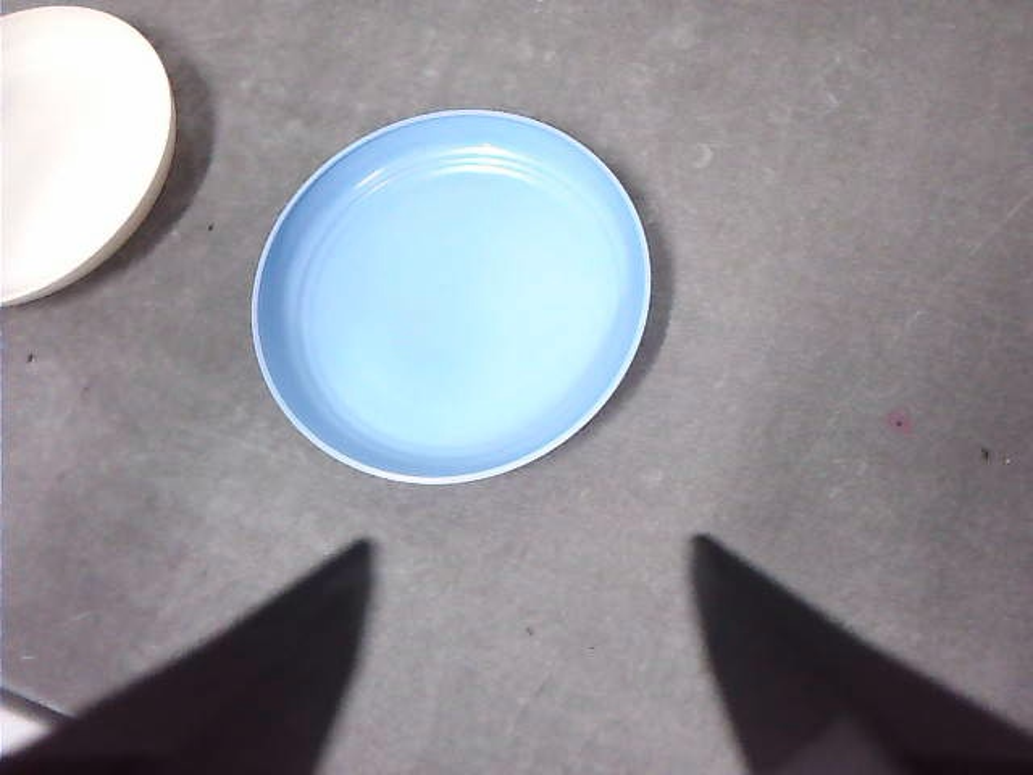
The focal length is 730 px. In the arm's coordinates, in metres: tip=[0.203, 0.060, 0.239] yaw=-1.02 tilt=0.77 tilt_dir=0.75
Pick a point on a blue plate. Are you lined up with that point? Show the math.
Blue plate: pixel (449, 305)
Going straight down, the gripper lands at: (617, 632)
Gap right in the image ≈ -0.080 m
Gap up in the image ≈ 0.160 m
Image right, in the arm's axes = (cos(yaw), sin(yaw)) = (cos(-1.02), sin(-1.02)) = (0.523, -0.852)
Image up, in the arm's axes = (-sin(yaw), cos(yaw)) = (0.852, 0.523)
Move = gap right · image right + gap up · image up = -0.080 · (0.523, -0.852) + 0.160 · (0.852, 0.523) = (0.094, 0.152) m
New position = tip + move = (0.203, 0.060) + (0.094, 0.152) = (0.297, 0.212) m
Distance to move = √(0.094² + 0.152²) = 0.179 m
Lined up (within 0.02 m)? 0.179 ≥ 0.02, so no
